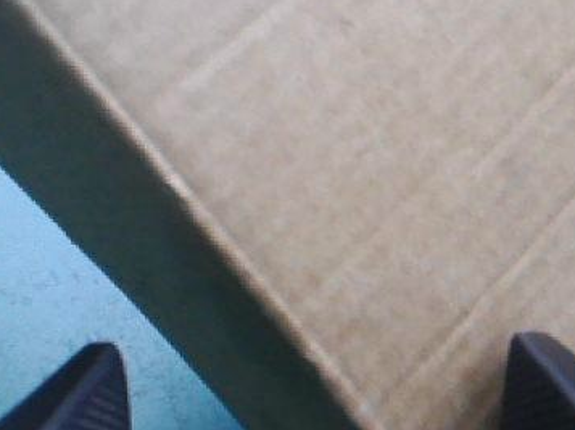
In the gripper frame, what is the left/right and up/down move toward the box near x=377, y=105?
0.9 centimetres to the right, 4.1 centimetres up.

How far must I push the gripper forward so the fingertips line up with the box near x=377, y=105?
Around 1.4 centimetres.

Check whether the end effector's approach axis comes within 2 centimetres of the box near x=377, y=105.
No.

